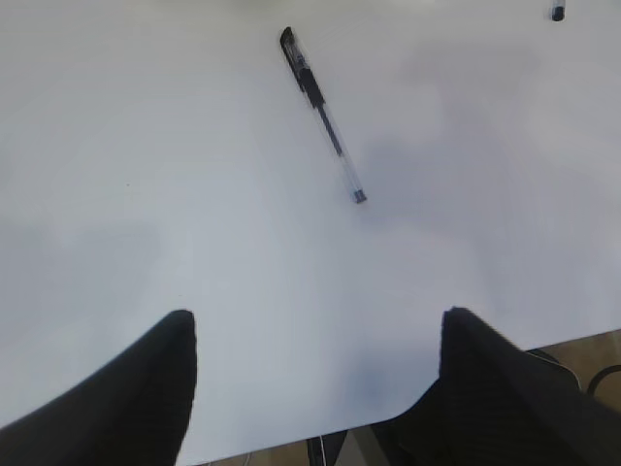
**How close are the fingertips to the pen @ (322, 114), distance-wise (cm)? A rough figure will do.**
roughly 28 cm

